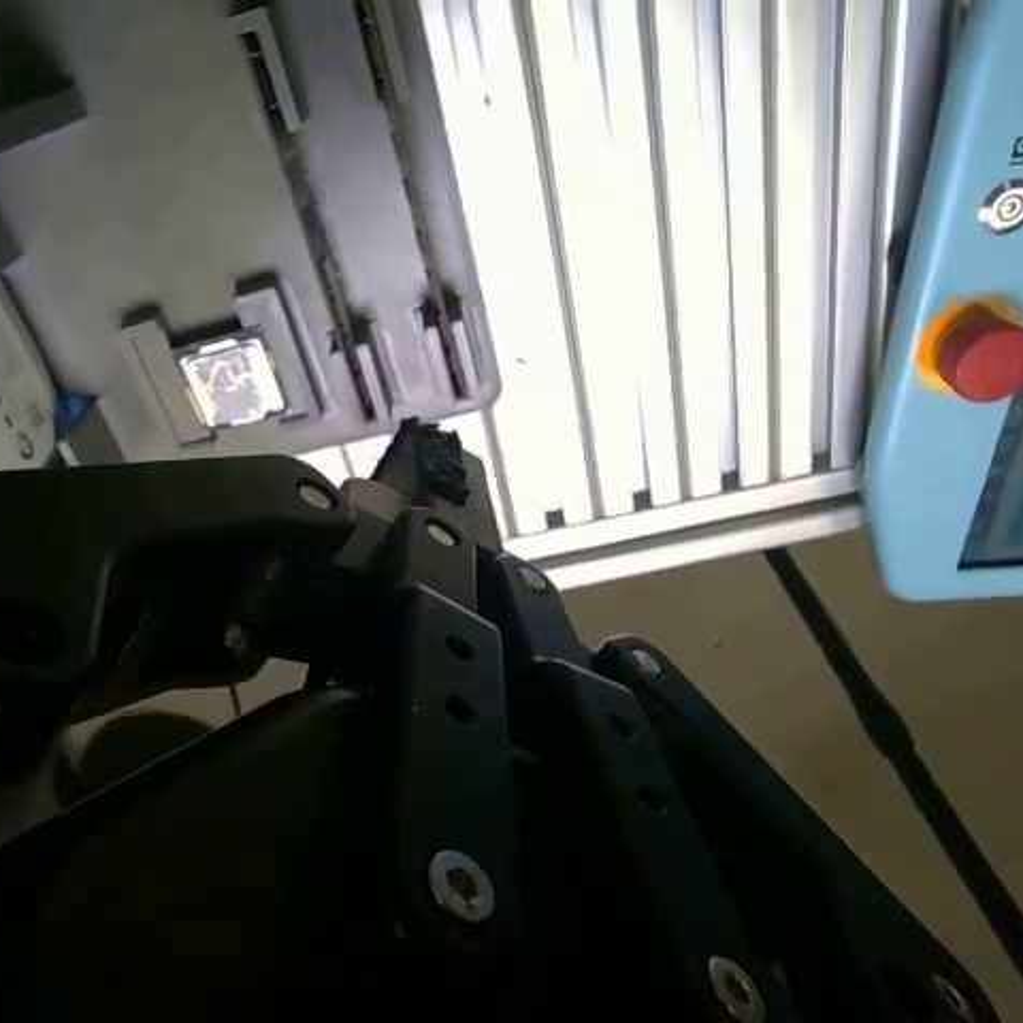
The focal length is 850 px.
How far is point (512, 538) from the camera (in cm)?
39.1
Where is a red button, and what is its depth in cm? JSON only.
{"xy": [987, 356], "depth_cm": 28.9}
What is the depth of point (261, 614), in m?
0.104
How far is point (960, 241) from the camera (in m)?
0.286
